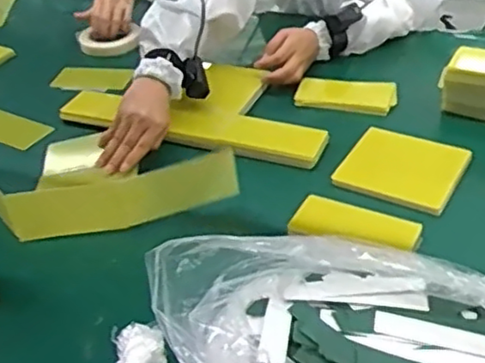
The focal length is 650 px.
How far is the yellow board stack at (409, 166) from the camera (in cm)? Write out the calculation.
Endpoints: (348, 153), (457, 185)
Real span ~ 15.1 cm
Span in pixels = sqrt((457 - 348)**2 + (185 - 153)**2) = 114 px
Depth = focal length * real span / span in pixels = 650 * 15.1 / 114 = 86.1 cm
